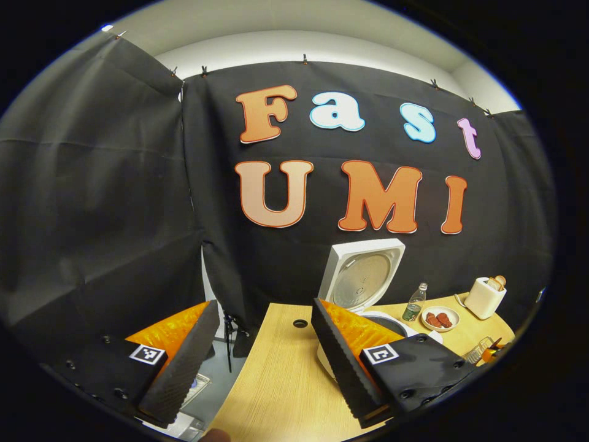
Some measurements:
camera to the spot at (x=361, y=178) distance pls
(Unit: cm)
Roughly 74.2 cm
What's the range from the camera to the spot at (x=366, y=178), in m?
Roughly 0.739 m
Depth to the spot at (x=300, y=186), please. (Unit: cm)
Roughly 78.2 cm
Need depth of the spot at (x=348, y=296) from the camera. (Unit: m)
Roughly 0.477 m
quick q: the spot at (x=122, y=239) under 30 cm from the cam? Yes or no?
No
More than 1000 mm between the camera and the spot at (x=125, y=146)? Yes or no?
No
